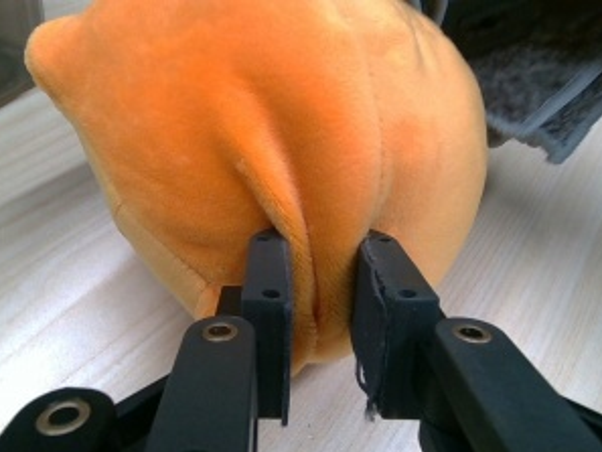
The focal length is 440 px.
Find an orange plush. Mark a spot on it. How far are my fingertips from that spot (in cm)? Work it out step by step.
Where the fingertips would meet: pixel (321, 268), depth: about 11.2 cm
Orange plush: pixel (268, 114), depth: about 9.1 cm
Forward = object depth - fingertip depth = 9.1 - 11.2 = -2.1 cm
Right of the fingertips: about -1.3 cm
Down from the fingertips: about -3.3 cm
Straight-line distance = sqrt(forward^2 + right^2 + down^2) = sqrt((-2.1)^2 + (-1.3)^2 + (-3.3)^2) = 4.1 cm
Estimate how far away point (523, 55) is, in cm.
15.7
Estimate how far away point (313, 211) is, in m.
0.095
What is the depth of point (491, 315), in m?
0.187
